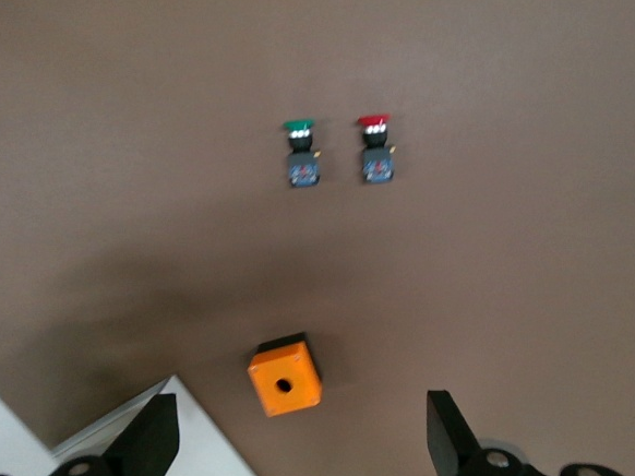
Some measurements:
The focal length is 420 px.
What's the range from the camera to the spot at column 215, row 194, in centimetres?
55.7
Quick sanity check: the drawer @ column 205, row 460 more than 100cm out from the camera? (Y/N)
N
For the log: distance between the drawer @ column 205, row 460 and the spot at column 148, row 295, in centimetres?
24.3
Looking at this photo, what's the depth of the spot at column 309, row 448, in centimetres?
64.4
